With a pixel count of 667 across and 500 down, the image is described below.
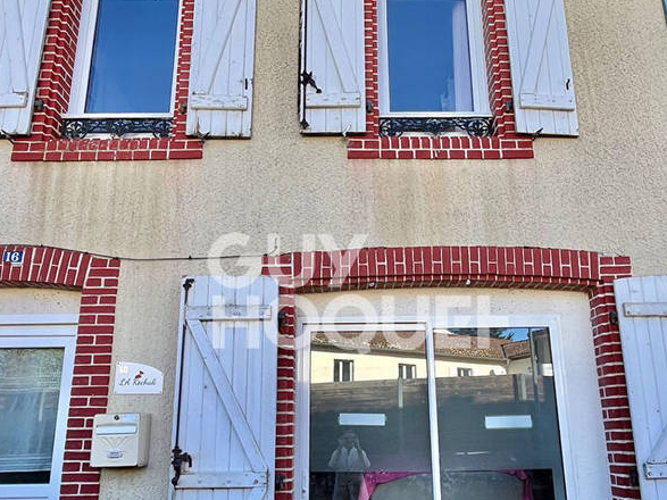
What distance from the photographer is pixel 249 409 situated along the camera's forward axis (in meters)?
3.31

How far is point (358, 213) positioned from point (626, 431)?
7.35 feet

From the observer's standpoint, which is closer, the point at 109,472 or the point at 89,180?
the point at 109,472

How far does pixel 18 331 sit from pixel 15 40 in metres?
2.12

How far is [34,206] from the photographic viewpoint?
3.92 m

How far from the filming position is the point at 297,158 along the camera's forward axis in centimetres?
399

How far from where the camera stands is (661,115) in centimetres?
403

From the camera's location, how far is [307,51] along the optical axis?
4171 mm

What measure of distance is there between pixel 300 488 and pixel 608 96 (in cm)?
356

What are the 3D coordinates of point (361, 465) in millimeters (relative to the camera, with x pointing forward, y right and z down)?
(3532, 192, 1433)

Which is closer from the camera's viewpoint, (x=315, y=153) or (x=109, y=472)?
(x=109, y=472)

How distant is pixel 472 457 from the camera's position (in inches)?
138

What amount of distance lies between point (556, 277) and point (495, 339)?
57 cm

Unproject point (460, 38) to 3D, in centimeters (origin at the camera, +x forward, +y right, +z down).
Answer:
(459, 105, -171)

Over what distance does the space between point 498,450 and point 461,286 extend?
1123 millimetres

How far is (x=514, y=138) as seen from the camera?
3984mm

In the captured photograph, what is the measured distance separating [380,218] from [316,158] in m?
0.64

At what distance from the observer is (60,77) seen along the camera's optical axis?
4318 millimetres

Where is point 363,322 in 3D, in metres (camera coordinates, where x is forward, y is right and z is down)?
(3.75, 0.21, 0.51)

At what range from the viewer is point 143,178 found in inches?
156
